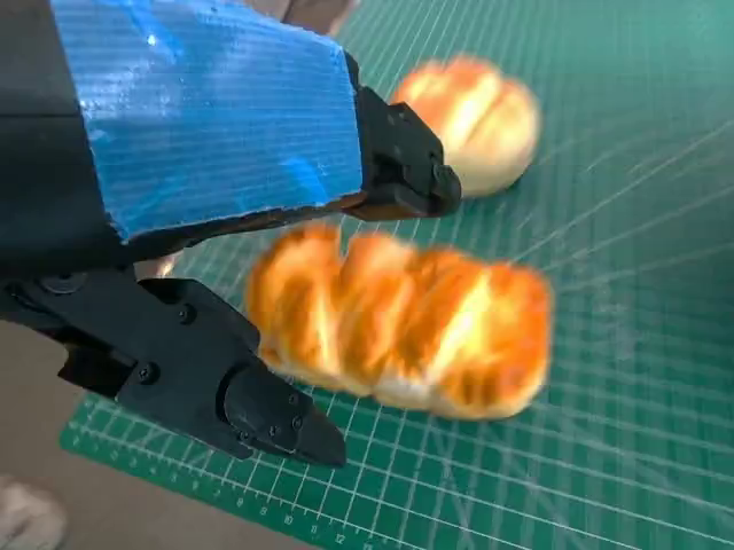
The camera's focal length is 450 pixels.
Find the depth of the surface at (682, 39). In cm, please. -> Around 29 centimeters.
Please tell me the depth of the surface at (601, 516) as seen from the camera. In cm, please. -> About 14 centimeters.
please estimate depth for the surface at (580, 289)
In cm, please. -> Estimated at 19 centimeters.
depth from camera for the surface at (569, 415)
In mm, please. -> Depth: 162 millimeters.
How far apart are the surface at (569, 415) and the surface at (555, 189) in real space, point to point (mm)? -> My estimate is 117 millimeters.
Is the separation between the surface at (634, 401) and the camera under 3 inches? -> no
